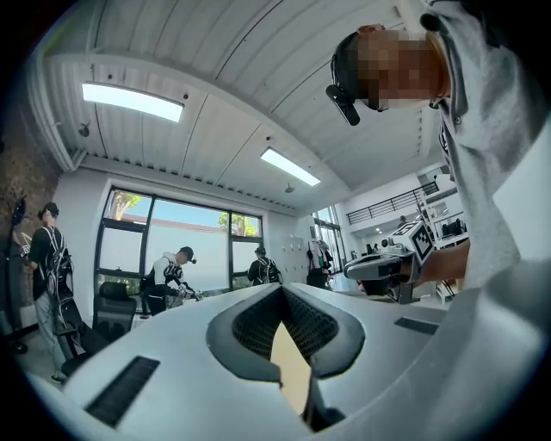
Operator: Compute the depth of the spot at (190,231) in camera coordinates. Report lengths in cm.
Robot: approximately 244.3cm
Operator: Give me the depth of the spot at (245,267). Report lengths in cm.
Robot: approximately 304.9cm
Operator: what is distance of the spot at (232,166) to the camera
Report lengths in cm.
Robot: approximately 219.3cm
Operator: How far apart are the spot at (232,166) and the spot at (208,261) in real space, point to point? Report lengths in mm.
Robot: approximately 2009mm
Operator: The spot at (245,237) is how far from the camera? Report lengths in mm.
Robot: approximately 3293mm
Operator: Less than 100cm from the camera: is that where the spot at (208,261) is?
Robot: no
